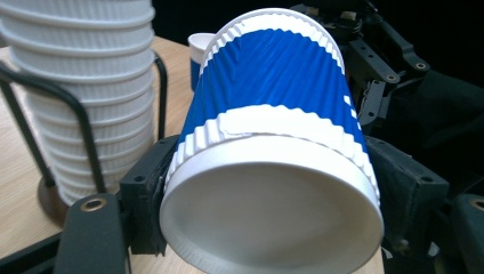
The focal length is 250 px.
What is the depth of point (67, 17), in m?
0.116
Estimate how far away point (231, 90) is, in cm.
7.3
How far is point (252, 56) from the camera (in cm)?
8.3
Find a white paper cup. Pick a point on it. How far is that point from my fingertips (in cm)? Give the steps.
Where the fingertips would meet: pixel (263, 153), depth ~ 11.4 cm
White paper cup: pixel (269, 210), depth ~ 6.7 cm
Forward = object depth - fingertip depth = 6.7 - 11.4 = -4.7 cm
Right of the fingertips ~ -0.2 cm
Down from the fingertips ~ 1.2 cm
Straight-line distance = sqrt(forward**2 + right**2 + down**2) = sqrt((-4.7)**2 + (-0.2)**2 + 1.2**2) = 4.9 cm
